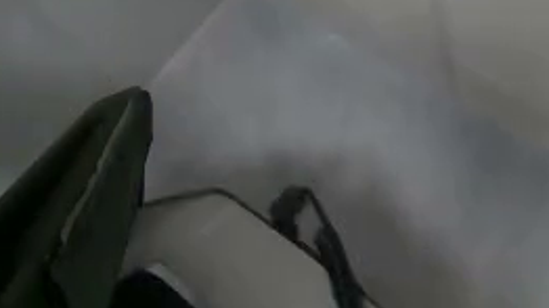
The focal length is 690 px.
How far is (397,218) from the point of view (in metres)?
0.81

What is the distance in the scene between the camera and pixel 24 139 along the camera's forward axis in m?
0.95

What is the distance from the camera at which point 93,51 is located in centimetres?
91.9

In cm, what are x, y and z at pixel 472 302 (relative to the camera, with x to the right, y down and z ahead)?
(21.9, 16.4, 73.9)

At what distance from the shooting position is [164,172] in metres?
0.97

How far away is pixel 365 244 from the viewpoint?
2.681 feet

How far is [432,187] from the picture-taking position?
802mm

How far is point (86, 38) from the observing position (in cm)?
90.0

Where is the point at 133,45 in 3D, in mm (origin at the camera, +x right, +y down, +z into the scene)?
(-189, -149, 955)

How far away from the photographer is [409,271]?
2.571ft

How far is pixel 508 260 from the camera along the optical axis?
72.9 centimetres

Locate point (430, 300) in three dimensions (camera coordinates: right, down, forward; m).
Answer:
(0.178, 0.166, 0.763)
